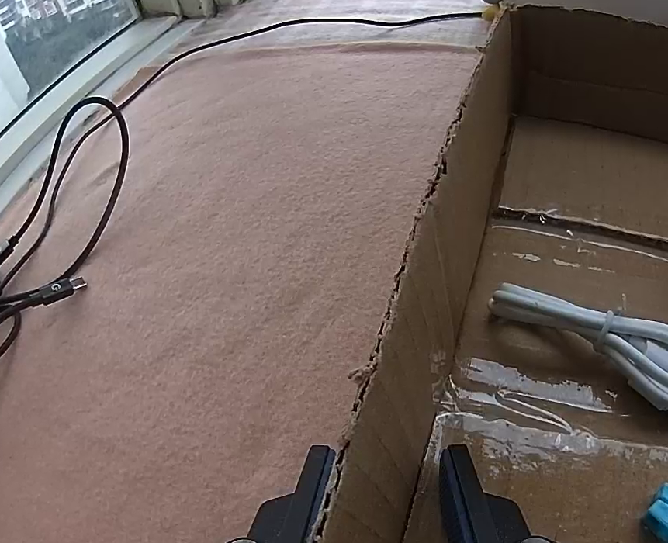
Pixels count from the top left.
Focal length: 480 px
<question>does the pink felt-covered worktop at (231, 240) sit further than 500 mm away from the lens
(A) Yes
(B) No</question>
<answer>B</answer>
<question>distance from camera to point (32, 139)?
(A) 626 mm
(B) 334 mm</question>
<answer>B</answer>
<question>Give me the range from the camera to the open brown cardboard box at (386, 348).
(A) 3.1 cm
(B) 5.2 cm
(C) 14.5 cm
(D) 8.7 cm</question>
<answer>D</answer>
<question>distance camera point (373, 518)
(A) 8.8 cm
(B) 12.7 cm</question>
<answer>A</answer>
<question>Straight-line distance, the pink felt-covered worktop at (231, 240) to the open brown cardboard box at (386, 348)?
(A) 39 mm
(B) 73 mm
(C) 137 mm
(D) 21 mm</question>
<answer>C</answer>
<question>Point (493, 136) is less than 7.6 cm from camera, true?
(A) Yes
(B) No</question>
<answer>B</answer>
